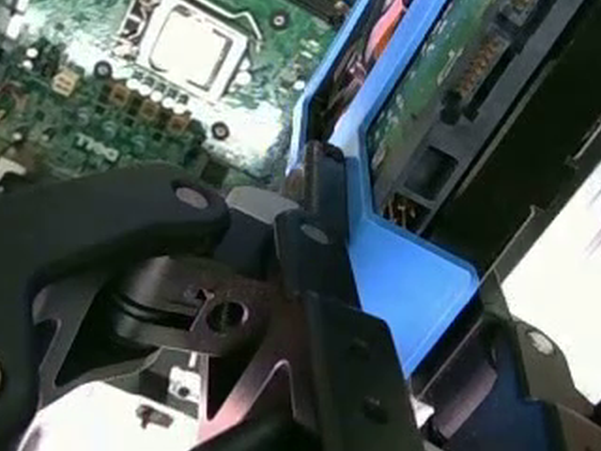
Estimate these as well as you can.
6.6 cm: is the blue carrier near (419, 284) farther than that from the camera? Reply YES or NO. YES
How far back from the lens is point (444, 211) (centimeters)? 13.8 cm
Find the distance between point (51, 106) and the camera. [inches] 17.7 in
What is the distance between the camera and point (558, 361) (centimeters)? 12.1 cm
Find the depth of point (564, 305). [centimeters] 52.2 cm
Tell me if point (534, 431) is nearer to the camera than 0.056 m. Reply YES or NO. NO
